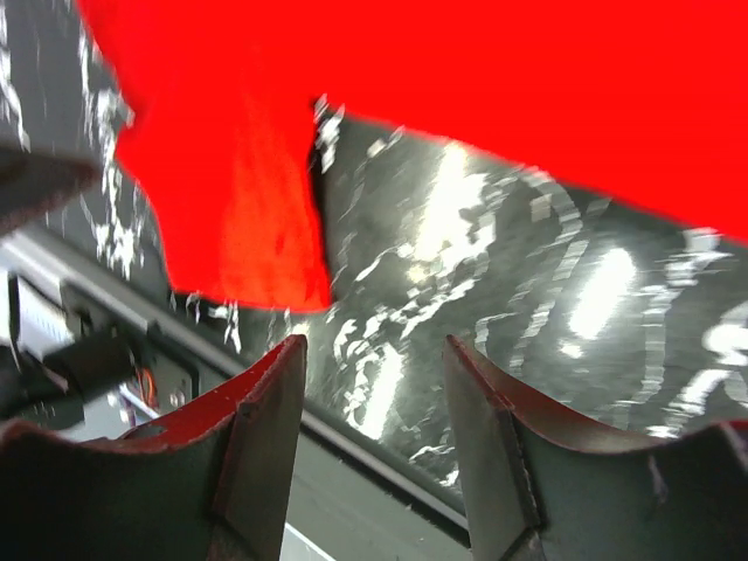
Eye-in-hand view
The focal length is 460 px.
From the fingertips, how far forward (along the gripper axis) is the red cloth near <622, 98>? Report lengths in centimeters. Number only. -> 9.1
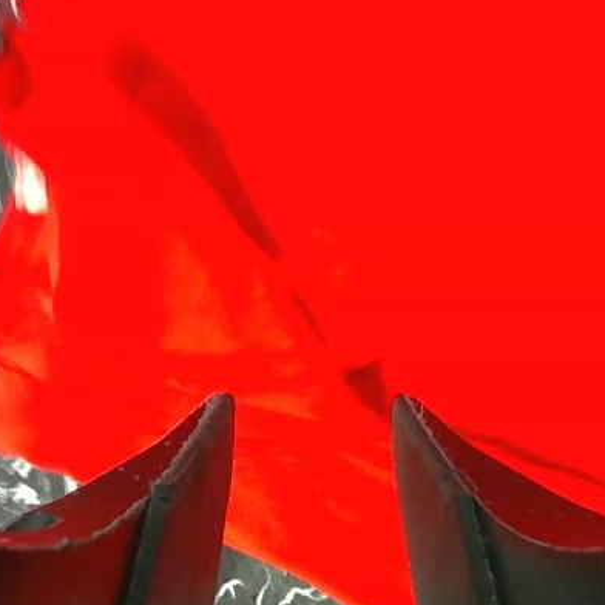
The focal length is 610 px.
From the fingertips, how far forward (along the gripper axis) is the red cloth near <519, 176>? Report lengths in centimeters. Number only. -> 8.5
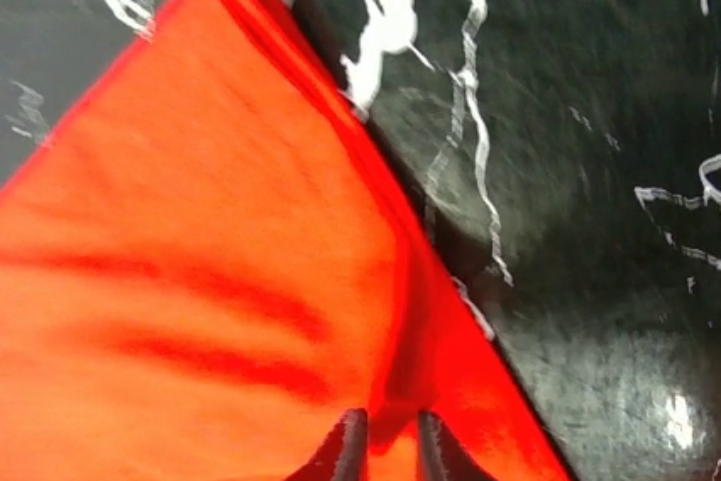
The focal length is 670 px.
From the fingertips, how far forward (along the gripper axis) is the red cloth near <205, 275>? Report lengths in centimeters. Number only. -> 5.4
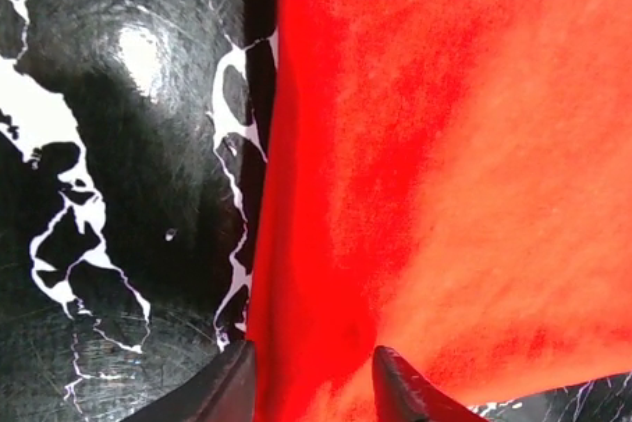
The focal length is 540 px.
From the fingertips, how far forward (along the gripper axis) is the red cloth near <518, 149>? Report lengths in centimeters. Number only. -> 6.4
